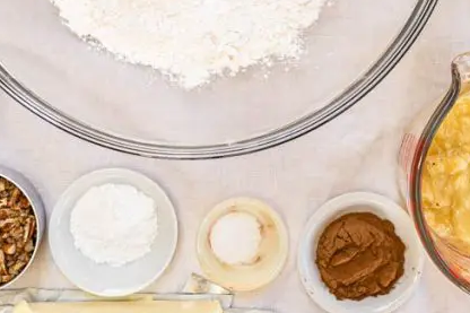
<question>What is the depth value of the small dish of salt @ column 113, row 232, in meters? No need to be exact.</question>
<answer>roughly 0.53 meters</answer>
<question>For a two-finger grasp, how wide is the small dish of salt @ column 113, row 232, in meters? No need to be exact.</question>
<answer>roughly 0.07 meters</answer>
